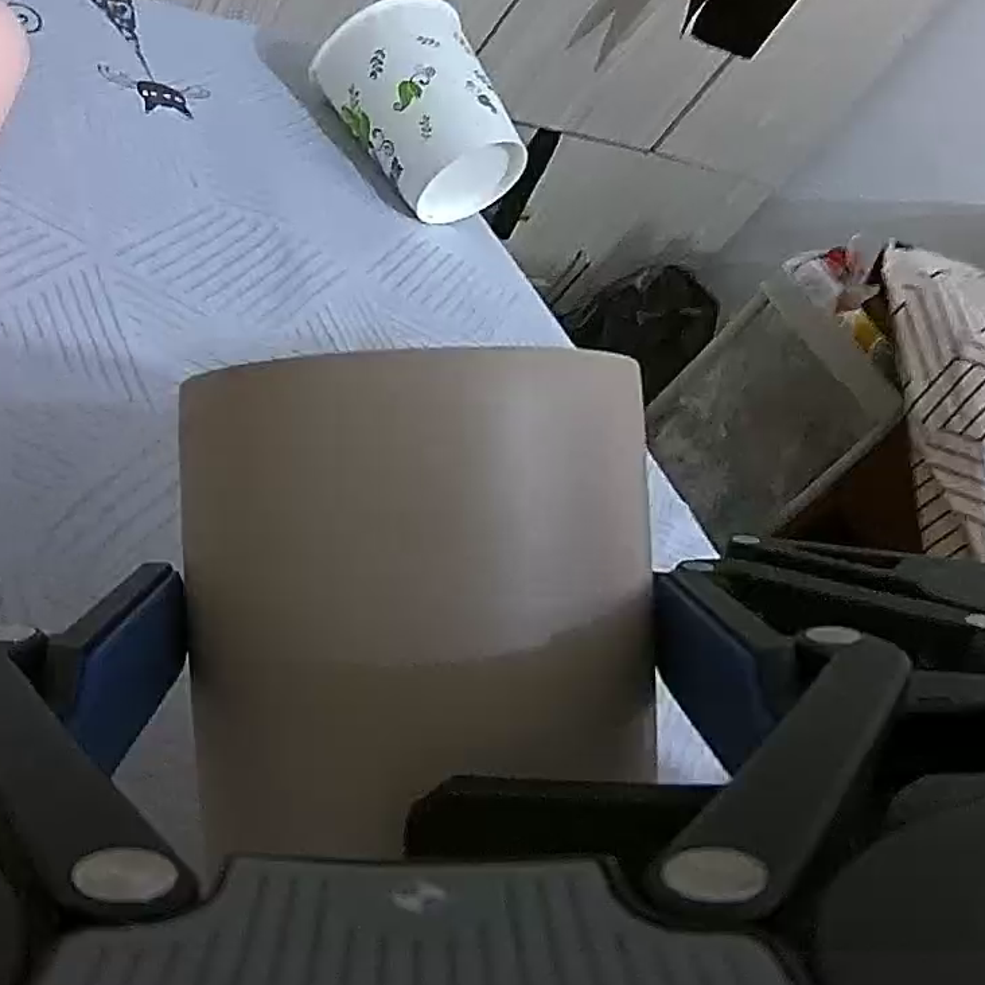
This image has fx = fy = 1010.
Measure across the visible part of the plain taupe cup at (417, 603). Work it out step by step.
Physical size ≈ 6.1 cm
Endpoints: (188, 612), (650, 594)
Size in the image = √((650 - 188)² + (612 - 594)²) = 462 px
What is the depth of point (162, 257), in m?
0.30
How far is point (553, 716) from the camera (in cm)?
11.6
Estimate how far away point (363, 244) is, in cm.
37.2
